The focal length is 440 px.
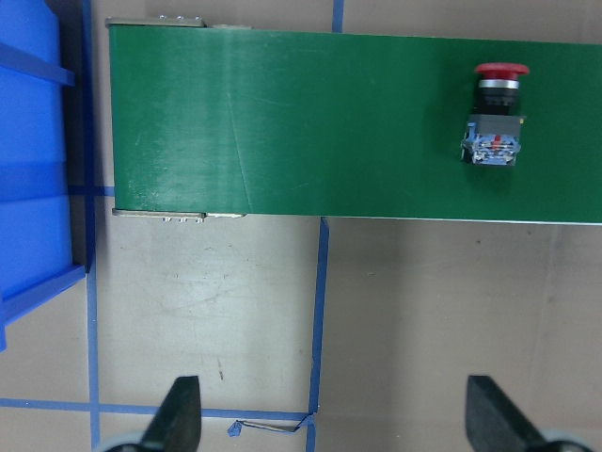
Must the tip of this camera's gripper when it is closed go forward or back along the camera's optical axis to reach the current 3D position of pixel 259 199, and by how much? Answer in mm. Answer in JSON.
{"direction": "forward", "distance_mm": 212}

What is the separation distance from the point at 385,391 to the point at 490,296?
0.153 metres

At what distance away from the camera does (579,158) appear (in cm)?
37.2

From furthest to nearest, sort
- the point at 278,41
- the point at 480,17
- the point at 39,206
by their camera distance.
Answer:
the point at 480,17 > the point at 39,206 > the point at 278,41

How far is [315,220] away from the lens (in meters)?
0.447

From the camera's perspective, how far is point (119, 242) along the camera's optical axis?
44.8cm

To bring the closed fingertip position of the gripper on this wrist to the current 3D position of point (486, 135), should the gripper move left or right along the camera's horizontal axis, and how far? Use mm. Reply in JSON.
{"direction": "right", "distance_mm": 133}

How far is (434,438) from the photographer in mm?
487

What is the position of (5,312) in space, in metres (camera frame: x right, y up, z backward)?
(-0.224, -0.063, -0.327)

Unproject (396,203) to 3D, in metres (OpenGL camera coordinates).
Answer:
(0.080, 0.021, -0.374)

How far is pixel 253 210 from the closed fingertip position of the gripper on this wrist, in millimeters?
232

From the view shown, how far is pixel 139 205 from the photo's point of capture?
1.223ft

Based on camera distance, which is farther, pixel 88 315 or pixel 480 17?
pixel 88 315

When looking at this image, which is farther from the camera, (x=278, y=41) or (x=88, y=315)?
(x=88, y=315)

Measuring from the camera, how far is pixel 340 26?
0.417m

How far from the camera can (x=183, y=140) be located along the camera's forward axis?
0.366m

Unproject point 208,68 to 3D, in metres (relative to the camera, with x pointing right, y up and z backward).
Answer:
(-0.078, 0.130, -0.357)

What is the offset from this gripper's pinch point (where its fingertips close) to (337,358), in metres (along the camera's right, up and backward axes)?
(0.024, -0.083, -0.311)

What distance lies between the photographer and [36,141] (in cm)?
37.7

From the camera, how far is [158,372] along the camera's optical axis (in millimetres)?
471

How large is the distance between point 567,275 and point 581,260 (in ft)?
0.069

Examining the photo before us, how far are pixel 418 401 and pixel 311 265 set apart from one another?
194mm

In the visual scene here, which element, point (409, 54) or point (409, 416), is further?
point (409, 416)

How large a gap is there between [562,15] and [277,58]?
286mm

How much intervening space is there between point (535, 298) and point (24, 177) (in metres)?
0.503

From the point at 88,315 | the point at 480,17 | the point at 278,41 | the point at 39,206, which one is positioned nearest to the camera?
the point at 278,41

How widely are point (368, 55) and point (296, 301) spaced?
9.84 inches
